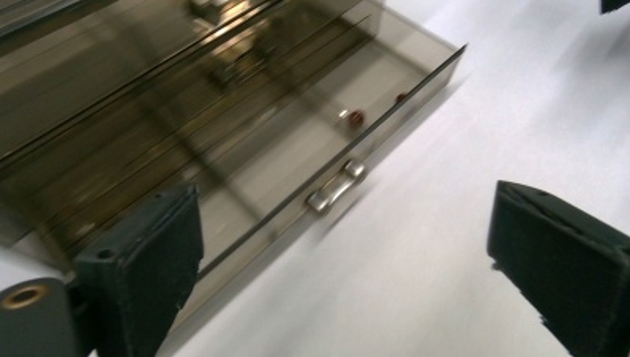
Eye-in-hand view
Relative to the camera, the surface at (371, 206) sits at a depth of 18.0 centimeters.
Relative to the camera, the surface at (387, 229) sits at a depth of 17.3 centimeters.
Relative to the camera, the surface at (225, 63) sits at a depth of 15.0 centimeters.
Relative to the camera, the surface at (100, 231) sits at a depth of 16.0 centimeters.
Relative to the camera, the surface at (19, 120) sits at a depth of 10.2 centimeters.
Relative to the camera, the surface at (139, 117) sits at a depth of 13.5 centimeters.
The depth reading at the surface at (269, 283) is 15.9 centimeters.
